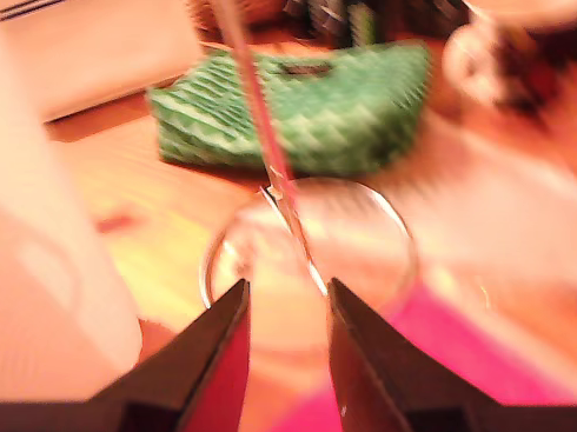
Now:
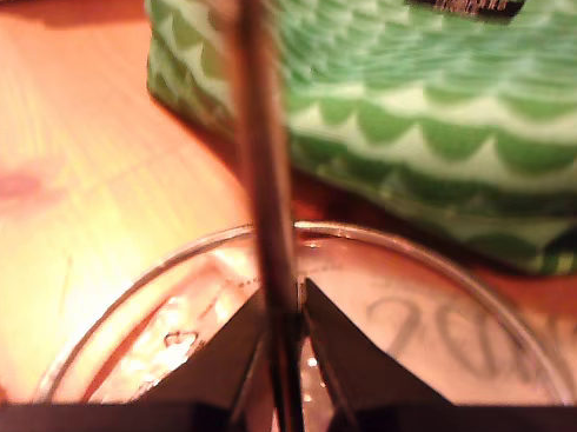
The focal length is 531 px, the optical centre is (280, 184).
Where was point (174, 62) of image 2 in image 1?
[182, 135]
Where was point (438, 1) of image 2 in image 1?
[292, 72]
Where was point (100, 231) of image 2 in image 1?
[176, 224]
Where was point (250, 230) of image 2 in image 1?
[248, 198]
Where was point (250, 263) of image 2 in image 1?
[254, 210]
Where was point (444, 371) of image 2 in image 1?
[345, 215]
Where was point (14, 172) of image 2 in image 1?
[110, 217]
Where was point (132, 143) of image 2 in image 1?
[165, 184]
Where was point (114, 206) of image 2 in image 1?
[176, 212]
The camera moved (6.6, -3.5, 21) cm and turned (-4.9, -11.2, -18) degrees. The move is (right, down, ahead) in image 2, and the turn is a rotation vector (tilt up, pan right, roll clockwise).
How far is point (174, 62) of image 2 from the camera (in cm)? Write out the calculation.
Same point in image 1: (182, 135)
Lens distortion: small
With the camera's turn undone = (182, 135) rotated by (4.9, 11.2, 18) degrees = (312, 78)
Parallax in x = 312 - 174 = 138 px
Pixels from centre = 312 - 280 = 32 px
Depth = (focal length · move right - pixels from centre · move ahead) / parallax = (531 · 6.6 - 32 · 21) / 138 = (3504.6 - 672) / 138 = 2832.6 / 138 = 20.5 cm
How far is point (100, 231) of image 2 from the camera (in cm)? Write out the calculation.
Same point in image 1: (176, 224)
Lens distortion: small
With the camera's turn undone = (176, 224) rotated by (4.9, 11.2, 18) degrees = (279, 161)
Parallax in x = 279 - 100 = 179 px
Pixels from centre = 279 - 280 = -1 px
Depth = (focal length · move right - pixels from centre · move ahead) / parallax = (531 · 6.6 - (-1) · 21) / 179 = (3504.6 - (-21)) / 179 = 3525.6 / 179 = 19.7 cm
